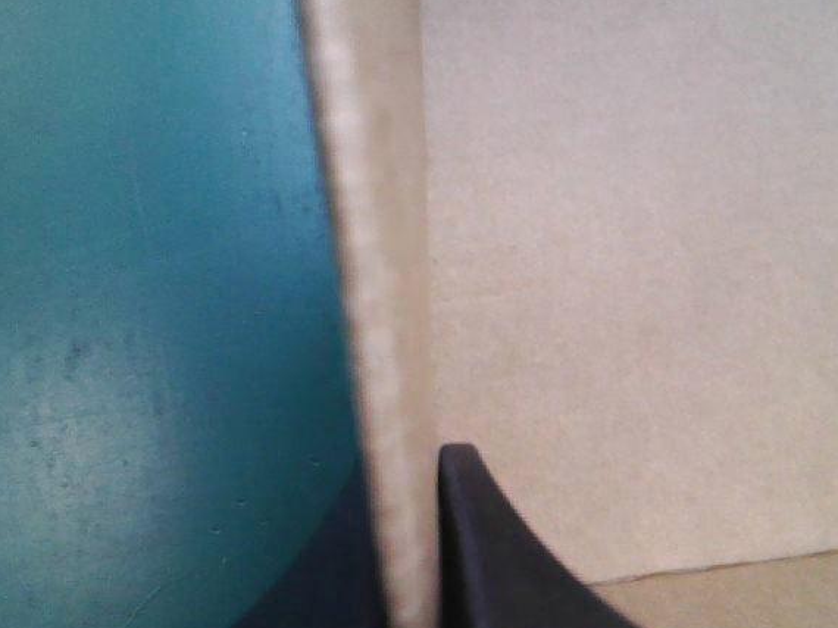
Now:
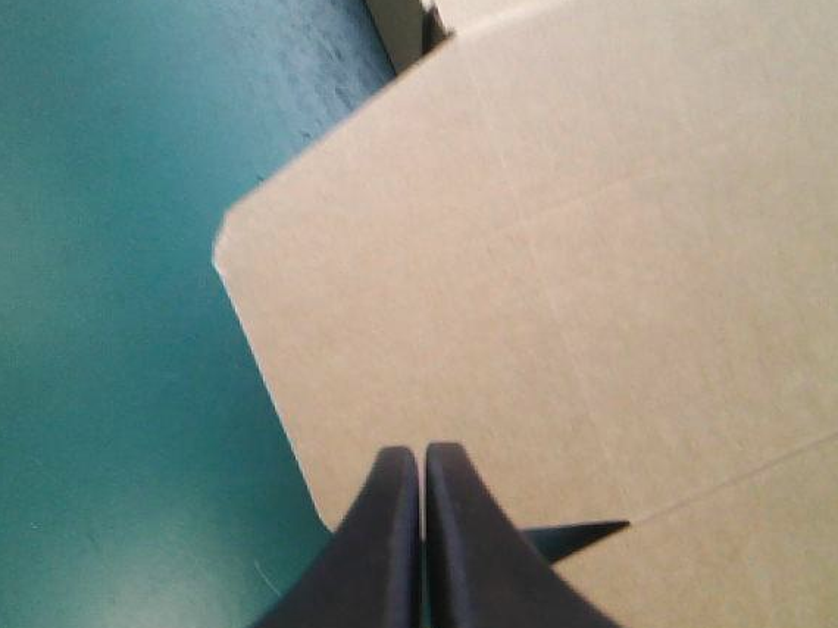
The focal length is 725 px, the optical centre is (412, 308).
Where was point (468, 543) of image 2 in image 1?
on the gripper
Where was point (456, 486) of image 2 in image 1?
on the gripper
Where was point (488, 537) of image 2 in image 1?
on the gripper
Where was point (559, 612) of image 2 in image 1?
on the gripper
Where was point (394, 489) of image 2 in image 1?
on the gripper
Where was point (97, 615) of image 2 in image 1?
out of view
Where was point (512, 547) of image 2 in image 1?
on the gripper
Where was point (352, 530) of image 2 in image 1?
on the gripper
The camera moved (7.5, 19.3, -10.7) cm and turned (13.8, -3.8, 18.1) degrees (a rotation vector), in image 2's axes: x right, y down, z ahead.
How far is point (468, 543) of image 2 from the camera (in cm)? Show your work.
Match in image 1: it moves with the camera, so can't triangulate
Depth ≈ 8.5 cm
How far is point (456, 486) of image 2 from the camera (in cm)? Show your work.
Match in image 1: it moves with the camera, so can't triangulate
Depth ≈ 9.9 cm
